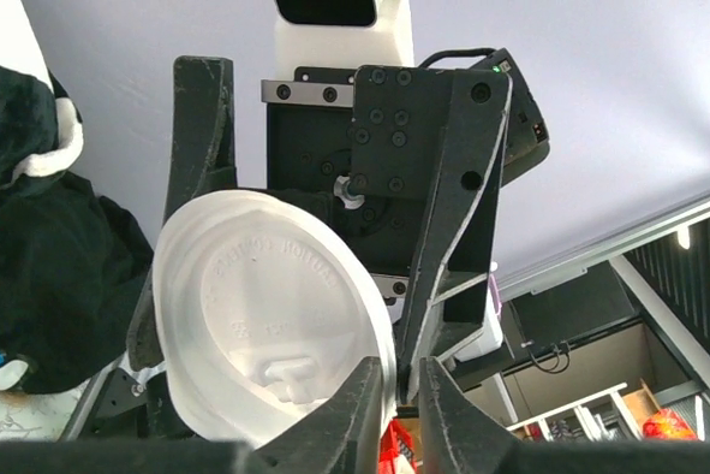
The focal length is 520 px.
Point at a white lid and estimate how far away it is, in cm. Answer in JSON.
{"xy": [270, 307], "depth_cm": 15.9}
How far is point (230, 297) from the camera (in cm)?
16.1
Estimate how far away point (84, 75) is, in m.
0.622
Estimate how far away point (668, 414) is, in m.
3.922
